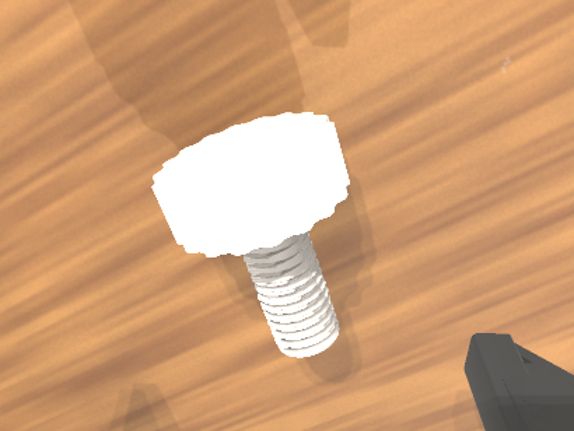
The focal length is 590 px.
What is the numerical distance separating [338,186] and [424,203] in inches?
1.50

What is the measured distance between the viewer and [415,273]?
0.506ft

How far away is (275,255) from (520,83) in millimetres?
65

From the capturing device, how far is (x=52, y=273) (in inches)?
6.28

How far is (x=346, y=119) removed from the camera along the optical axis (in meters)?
0.136

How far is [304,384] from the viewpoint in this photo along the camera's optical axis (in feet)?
0.570

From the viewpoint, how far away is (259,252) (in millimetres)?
123

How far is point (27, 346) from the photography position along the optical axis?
0.172 m

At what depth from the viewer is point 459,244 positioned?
0.150 metres

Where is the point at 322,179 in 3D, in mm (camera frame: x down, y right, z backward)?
(-6, 7, -110)

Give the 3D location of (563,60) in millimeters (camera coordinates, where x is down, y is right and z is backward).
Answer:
(-33, 59, -128)

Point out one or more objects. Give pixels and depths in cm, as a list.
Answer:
- bolt (262, 207): 10.5 cm

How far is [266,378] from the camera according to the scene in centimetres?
17.3
